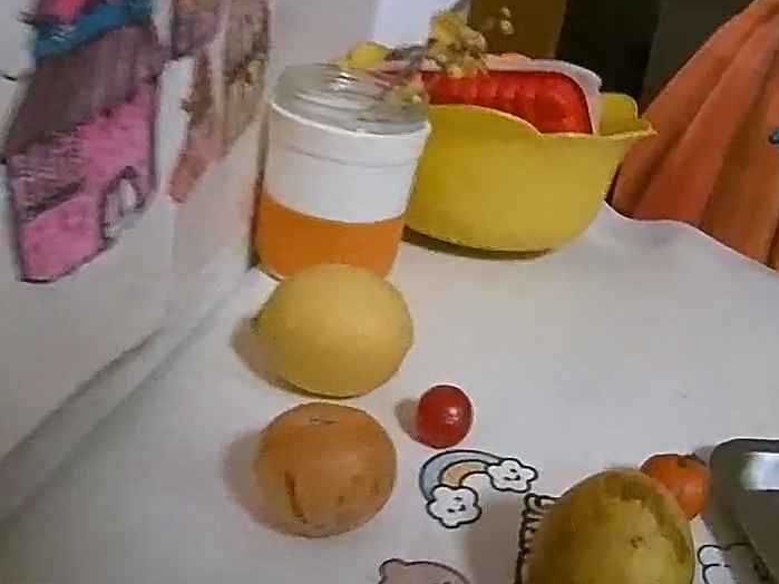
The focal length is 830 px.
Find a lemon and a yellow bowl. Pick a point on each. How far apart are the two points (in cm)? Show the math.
Lemon: pixel (336, 329), depth ≈ 32.6 cm
Yellow bowl: pixel (497, 183), depth ≈ 46.2 cm
Gap in the image plane ≈ 13.6 cm
Depth gap = 46.2 − 32.6 = 13.6 cm
Total distance = √(gap in the image plane² + depth gap²) = √(13.6² + 13.6²) = 19.2 cm
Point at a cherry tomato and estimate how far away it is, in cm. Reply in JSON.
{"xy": [441, 414], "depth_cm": 32.7}
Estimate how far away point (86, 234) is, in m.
0.249
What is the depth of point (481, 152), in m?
0.446
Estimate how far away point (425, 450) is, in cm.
33.2
